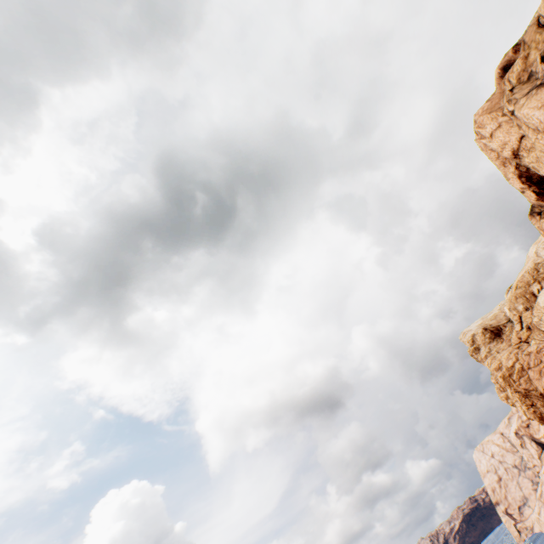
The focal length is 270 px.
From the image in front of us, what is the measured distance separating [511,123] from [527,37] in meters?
5.78

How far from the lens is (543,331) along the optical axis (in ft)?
158

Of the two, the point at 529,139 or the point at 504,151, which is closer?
the point at 529,139

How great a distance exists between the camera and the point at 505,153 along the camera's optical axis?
15.4 meters

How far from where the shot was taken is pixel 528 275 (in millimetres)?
53688

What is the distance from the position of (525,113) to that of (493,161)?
6.04 meters

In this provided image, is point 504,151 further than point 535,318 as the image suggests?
No

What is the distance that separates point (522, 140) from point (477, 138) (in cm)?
362

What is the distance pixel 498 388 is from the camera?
187 ft

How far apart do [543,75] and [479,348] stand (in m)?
68.7

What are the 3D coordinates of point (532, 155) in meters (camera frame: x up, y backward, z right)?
(6.06, -14.09, 13.50)

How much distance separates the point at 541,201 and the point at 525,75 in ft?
22.6

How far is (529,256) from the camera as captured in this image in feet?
190

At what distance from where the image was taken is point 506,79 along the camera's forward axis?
631 inches

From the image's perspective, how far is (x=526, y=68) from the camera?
14547mm

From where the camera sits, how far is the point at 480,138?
52.9 ft

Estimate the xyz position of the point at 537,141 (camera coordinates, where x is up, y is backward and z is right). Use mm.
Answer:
(5854, -12203, 11917)

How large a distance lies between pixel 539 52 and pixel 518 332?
2312 inches

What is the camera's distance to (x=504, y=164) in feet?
54.2

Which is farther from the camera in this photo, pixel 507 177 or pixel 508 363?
pixel 508 363

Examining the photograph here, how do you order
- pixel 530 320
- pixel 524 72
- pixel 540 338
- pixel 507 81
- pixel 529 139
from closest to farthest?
1. pixel 529 139
2. pixel 524 72
3. pixel 507 81
4. pixel 540 338
5. pixel 530 320

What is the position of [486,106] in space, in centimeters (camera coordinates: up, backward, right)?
(1019, -1677, 1323)

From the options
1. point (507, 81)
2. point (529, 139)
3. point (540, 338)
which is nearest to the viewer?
point (529, 139)
